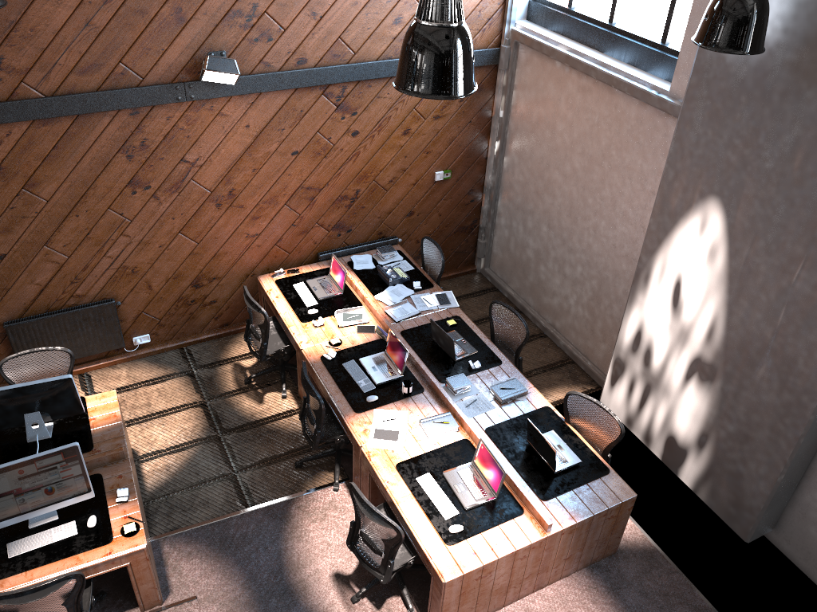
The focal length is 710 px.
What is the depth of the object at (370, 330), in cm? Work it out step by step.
Opposite edges: (356, 326), (387, 334)
Physical size ≈ 31.4 cm
Size in the image = √((387 − 356)² + (334 − 326)²) = 32 px
Distance = focal length × physical size / size in the image = 710 × 31.4 / 32 = 696.7 cm
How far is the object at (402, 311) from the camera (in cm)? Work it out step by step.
Opposite edges: (390, 317), (414, 305)
Physical size ≈ 27.5 cm
Size in the image = √((414 − 390)² + (317 − 305)²) = 27 px
Distance = focal length × physical size / size in the image = 710 × 27.5 / 27 = 723.1 cm
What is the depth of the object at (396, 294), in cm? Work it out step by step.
Opposite edges: (392, 302), (413, 290)
Physical size ≈ 26.5 cm
Size in the image = √((413 − 392)² + (302 − 290)²) = 24 px
Distance = focal length × physical size / size in the image = 710 × 26.5 / 24 = 784.0 cm
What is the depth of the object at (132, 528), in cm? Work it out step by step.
Opposite edges: (121, 527), (142, 527)
Physical size ≈ 15.1 cm
Size in the image = 142 − 121 = 21 px
Distance = focal length × physical size / size in the image = 710 × 15.1 / 21 = 510.5 cm
